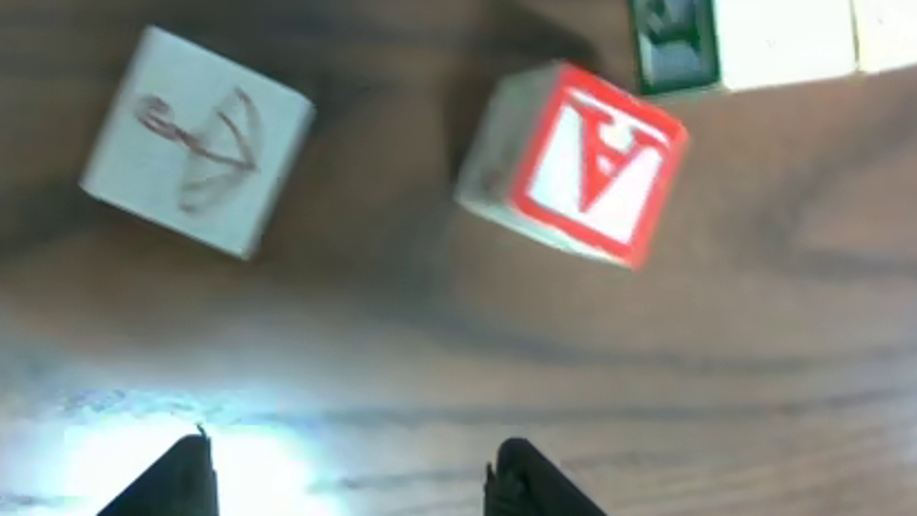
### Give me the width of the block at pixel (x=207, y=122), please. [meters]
approximately 0.030 metres

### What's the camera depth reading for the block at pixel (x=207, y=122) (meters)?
approximately 0.121 metres

